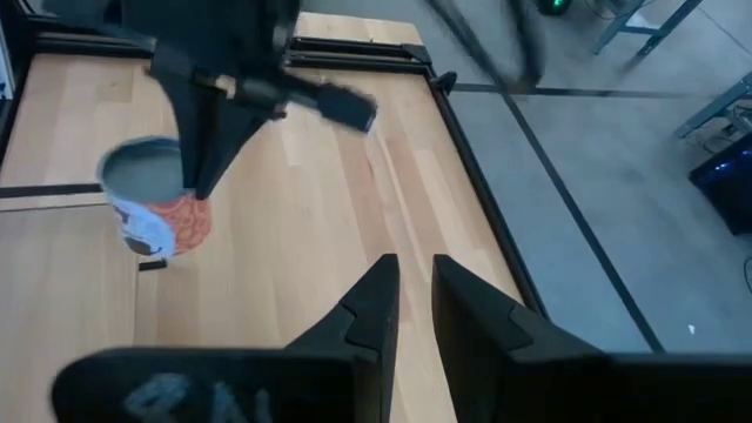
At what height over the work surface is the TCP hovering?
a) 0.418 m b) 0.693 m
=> a
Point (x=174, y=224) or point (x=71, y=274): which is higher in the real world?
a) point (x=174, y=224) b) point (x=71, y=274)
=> a
